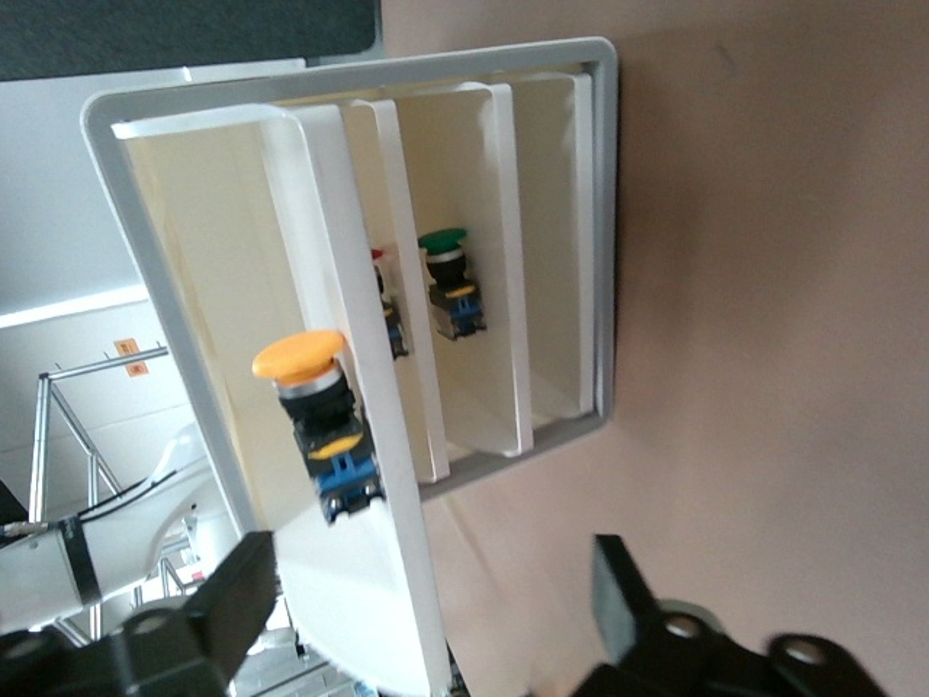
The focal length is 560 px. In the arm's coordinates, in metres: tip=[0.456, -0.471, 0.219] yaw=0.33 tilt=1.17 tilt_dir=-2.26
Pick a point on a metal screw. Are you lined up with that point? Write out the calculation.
Metal screw: at (801, 649)
Going straight down, the gripper lands at: (894, 360)
Offset right in the picture ~ 0.076 m, after correcting for the viewing angle (in raw pixels, the point is left of the landing spot)
Offset up in the picture ~ 0.045 m, after correcting for the viewing angle (in raw pixels, the point is below the landing spot)
Picture right, in the arm's axes = (cos(yaw), sin(yaw)) = (cos(0.33), sin(0.33)) = (0.946, 0.324)
Picture up, in the arm's axes = (-sin(yaw), cos(yaw)) = (-0.324, 0.946)
Move = offset right * picture right + offset up * picture up = 0.076 * (0.946, 0.324) + 0.045 * (-0.324, 0.946) = (0.057, 0.067) m
New position = tip + move = (0.456, -0.471) + (0.057, 0.067) = (0.513, -0.404) m
Length of the move = sqrt(0.057**2 + 0.067**2) = 0.088 m
Lined up (within 0.02 m)? 0.088 >= 0.02, so no
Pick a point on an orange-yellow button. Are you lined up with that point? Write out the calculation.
Orange-yellow button: at (301, 356)
Going straight down, the gripper lands at: (894, 360)
Offset right in the picture ~ -0.154 m
Offset up in the picture ~ -0.016 m
Picture right, in the arm's axes = (cos(yaw), sin(yaw)) = (cos(0.33), sin(0.33)) = (0.946, 0.324)
Picture up, in the arm's axes = (-sin(yaw), cos(yaw)) = (-0.324, 0.946)
Move = offset right * picture right + offset up * picture up = -0.154 * (0.946, 0.324) + (-0.016) * (-0.324, 0.946) = (-0.140, -0.065) m
New position = tip + move = (0.456, -0.471) + (-0.140, -0.065) = (0.316, -0.536) m
Length of the move = sqrt((-0.140)**2 + (-0.065)**2) = 0.154 m
Lined up (within 0.02 m)? 0.154 >= 0.02, so no
